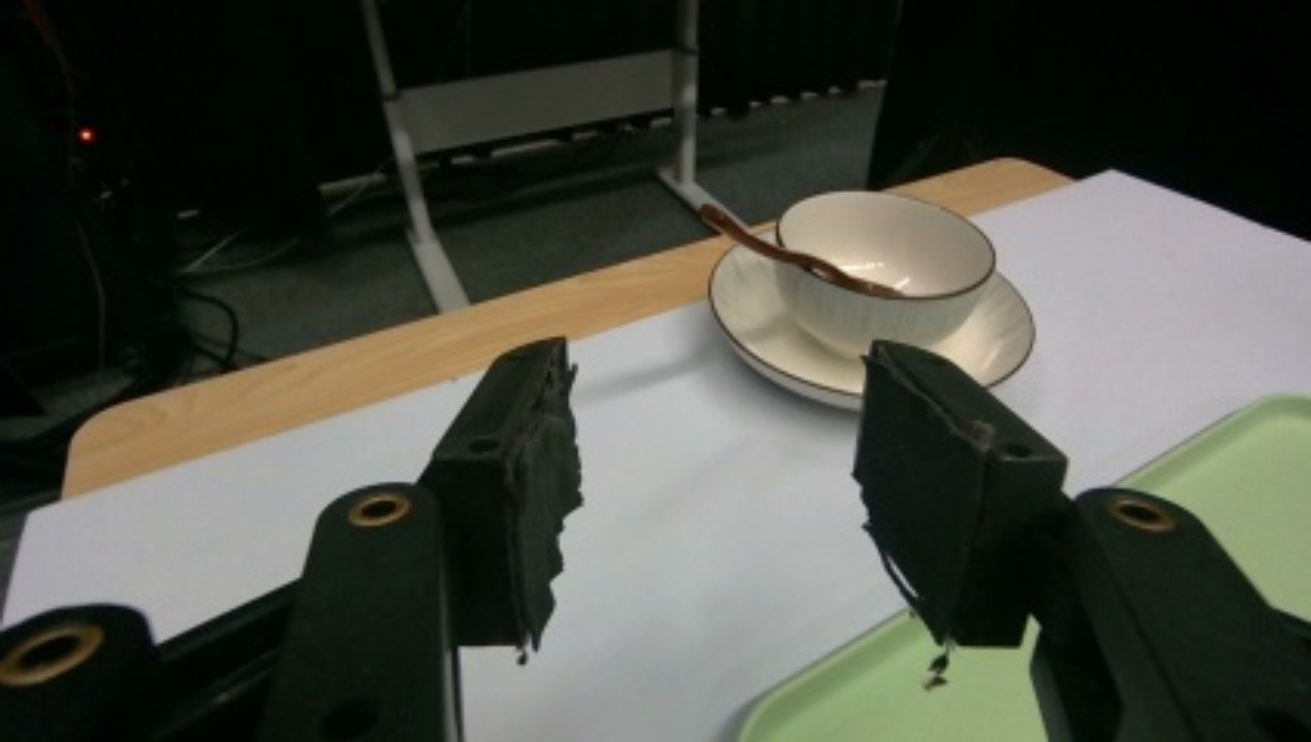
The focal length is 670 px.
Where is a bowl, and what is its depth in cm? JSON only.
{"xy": [904, 242], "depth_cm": 39.6}
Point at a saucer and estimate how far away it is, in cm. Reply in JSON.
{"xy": [990, 347], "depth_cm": 36.7}
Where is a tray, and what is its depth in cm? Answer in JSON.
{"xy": [1235, 471], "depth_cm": 32.4}
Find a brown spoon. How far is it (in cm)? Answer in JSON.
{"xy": [817, 267], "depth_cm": 33.1}
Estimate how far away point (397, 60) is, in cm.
161.1
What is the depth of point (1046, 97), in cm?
128.3
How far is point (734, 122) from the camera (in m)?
2.384
